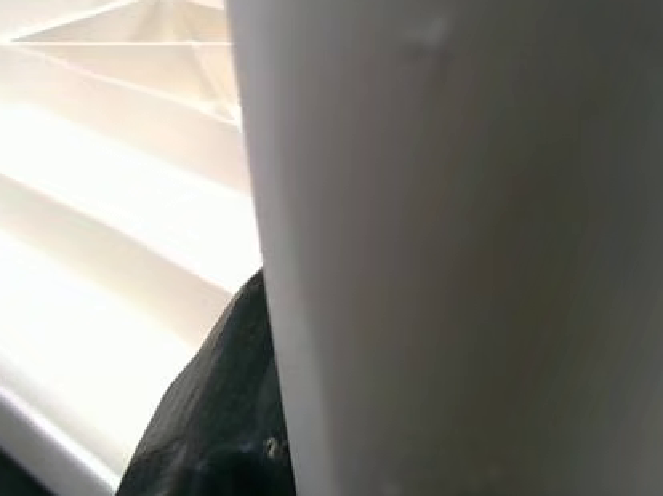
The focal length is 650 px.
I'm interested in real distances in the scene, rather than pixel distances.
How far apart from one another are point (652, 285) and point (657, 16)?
0.074ft

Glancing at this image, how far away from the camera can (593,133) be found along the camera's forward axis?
0.151 feet

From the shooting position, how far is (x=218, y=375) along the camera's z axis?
2.67 inches

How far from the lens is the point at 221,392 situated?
66mm

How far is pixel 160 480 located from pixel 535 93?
46 millimetres

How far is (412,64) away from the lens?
5.0 cm

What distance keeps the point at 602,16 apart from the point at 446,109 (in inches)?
0.53

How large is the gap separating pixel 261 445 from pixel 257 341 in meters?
0.012

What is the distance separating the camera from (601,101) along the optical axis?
45 millimetres

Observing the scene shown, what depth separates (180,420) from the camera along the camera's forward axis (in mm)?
65

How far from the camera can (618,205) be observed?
4.9 cm

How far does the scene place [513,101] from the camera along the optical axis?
47 mm

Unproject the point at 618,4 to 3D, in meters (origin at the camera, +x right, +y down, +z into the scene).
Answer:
(0.020, -0.017, 0.042)

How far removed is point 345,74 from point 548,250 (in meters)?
0.022

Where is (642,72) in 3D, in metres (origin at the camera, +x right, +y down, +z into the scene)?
(0.023, -0.013, 0.044)

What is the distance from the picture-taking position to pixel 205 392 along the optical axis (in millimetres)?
67

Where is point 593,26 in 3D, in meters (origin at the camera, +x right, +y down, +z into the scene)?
(0.019, -0.016, 0.043)
